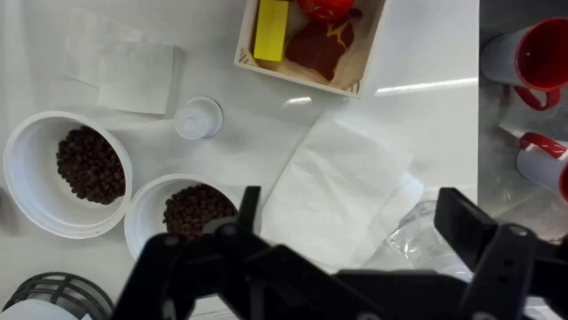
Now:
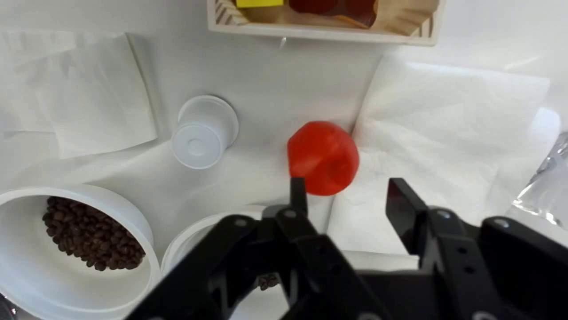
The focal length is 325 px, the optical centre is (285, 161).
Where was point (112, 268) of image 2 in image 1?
[89, 199]
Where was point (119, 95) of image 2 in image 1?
[153, 78]
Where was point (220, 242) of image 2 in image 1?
on the gripper
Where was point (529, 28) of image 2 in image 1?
[412, 125]
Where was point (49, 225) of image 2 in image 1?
[61, 149]
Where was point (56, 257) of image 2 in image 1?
[53, 176]
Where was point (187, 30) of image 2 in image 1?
[212, 56]
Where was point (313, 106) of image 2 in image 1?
[273, 128]
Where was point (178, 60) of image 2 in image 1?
[199, 71]
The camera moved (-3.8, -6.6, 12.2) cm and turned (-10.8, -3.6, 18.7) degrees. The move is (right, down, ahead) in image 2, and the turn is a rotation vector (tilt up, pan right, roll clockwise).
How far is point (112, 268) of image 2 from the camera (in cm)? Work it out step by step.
Same point in image 1: (89, 199)
Lens distortion: small
With the camera's turn undone = (89, 199) rotated by (10.8, 3.6, -18.7) degrees = (131, 193)
Shift in y = 193 - 268 = -75 px
Pixels from centre = 193 - 161 = 32 px
Depth = (focal length × move down - pixels from centre × move ahead) / shift = (325 × (-6.6) - 32 × 12.2) / (-75) = (-2145 - 390.4) / (-75) = -2535.4 / (-75) = 33.8 cm
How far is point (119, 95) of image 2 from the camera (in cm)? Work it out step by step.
Same point in image 1: (153, 78)
Lens distortion: small
With the camera's turn undone = (153, 78) rotated by (10.8, 3.6, -18.7) degrees = (139, 59)
Shift in y = 59 - 95 = -36 px
Pixels from centre = 59 - 161 = -102 px
Depth = (focal length × move down - pixels from centre × move ahead) / shift = (325 × (-6.6) - (-102) × 12.2) / (-36) = (-2145 - (-1244.4)) / (-36) = -900.6 / (-36) = 25.0 cm
